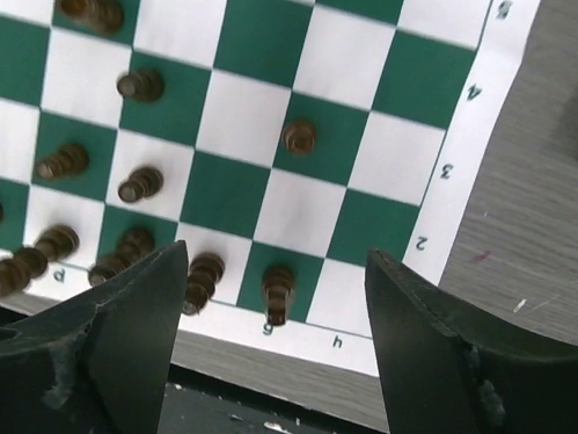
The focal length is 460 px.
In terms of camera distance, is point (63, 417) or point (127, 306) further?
point (127, 306)

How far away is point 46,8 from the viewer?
0.634ft

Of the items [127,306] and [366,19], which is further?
[366,19]

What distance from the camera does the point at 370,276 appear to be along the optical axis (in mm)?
144

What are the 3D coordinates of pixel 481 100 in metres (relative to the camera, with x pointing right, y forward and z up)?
(0.087, 0.205, 0.053)

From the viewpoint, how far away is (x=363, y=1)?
193mm

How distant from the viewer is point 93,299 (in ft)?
0.320

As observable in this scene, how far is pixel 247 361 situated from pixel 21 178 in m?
0.146

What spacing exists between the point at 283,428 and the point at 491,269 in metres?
0.142

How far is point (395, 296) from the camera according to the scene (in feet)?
0.371

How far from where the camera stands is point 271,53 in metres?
0.199

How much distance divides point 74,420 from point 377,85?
17.6 centimetres

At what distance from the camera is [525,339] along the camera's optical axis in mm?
77

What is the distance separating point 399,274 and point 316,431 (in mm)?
172

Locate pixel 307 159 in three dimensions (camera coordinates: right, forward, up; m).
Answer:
(0.009, 0.212, 0.027)

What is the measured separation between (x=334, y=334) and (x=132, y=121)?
14.5 centimetres

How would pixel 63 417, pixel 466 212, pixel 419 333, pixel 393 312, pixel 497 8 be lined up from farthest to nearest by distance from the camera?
pixel 466 212 > pixel 497 8 > pixel 393 312 > pixel 419 333 > pixel 63 417

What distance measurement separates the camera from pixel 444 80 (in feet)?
0.663

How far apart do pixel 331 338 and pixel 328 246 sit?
5.1cm

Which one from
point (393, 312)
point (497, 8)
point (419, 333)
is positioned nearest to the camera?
point (419, 333)

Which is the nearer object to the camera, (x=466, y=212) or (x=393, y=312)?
(x=393, y=312)

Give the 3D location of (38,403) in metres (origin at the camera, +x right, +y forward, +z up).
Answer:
(-0.034, 0.061, -0.025)

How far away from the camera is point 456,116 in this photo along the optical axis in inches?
8.14
